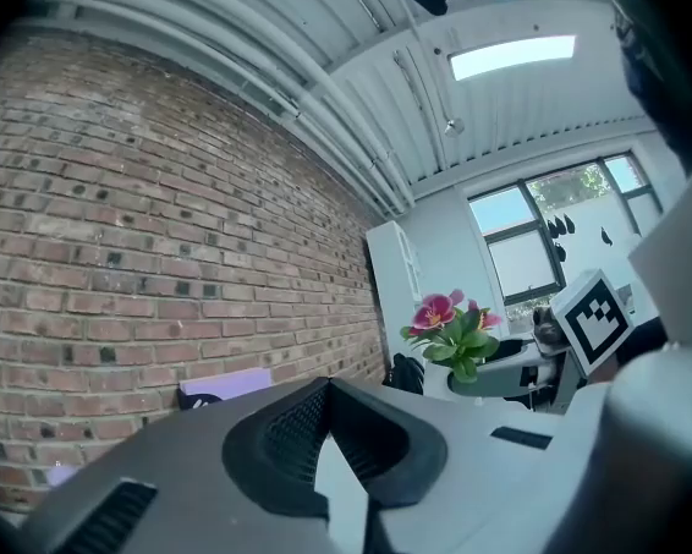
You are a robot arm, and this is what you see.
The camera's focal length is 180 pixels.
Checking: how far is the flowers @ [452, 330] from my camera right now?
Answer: 17.7 centimeters, roughly.
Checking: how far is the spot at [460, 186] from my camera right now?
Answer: 228.3 centimeters, roughly.
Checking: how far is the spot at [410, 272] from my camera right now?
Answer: 141.3 centimeters, roughly.
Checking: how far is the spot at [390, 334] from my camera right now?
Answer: 133.1 centimeters, roughly.
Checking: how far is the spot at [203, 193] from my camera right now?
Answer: 51.5 centimeters, roughly.
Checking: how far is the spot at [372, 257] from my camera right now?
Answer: 150.6 centimeters, roughly.
